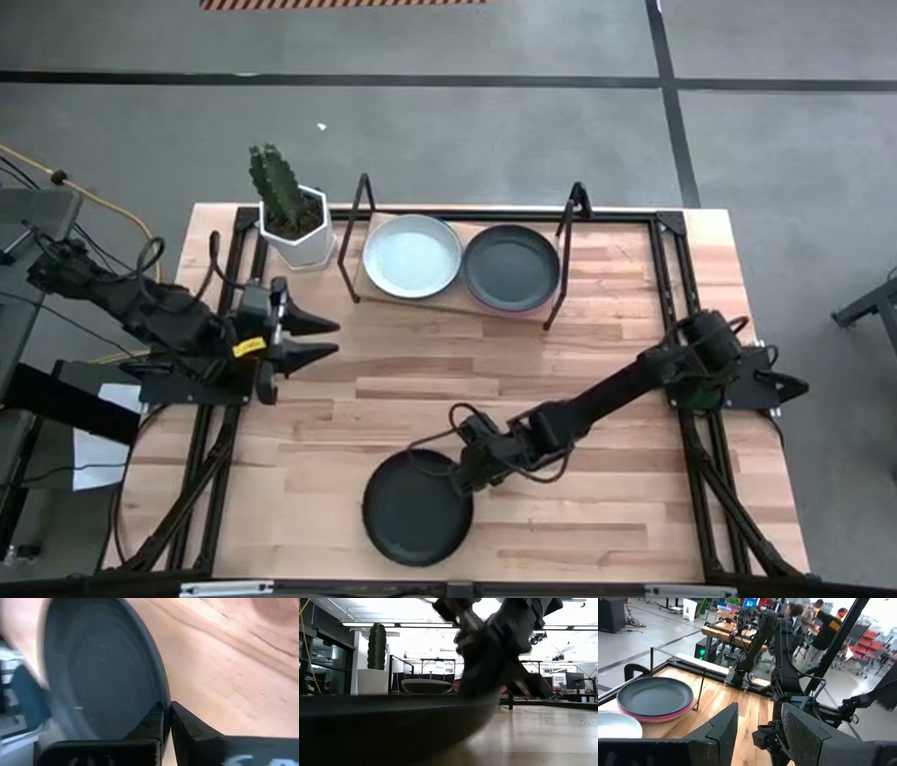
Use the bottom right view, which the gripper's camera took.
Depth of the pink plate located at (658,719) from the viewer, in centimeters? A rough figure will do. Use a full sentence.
The distance from the camera to the pink plate located at (658,719) is 39 centimeters.

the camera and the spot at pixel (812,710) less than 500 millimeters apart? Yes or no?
Yes.

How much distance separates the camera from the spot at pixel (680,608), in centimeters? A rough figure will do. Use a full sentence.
The spot at pixel (680,608) sits 536 centimeters from the camera.

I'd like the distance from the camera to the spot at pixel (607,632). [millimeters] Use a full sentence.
The spot at pixel (607,632) appears at a camera distance of 2871 millimeters.

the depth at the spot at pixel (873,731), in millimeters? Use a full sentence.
The estimated depth of the spot at pixel (873,731) from the camera is 2657 millimeters.

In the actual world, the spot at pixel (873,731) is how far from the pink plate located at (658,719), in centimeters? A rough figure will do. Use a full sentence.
The distance of the spot at pixel (873,731) from the pink plate located at (658,719) is about 342 centimeters.

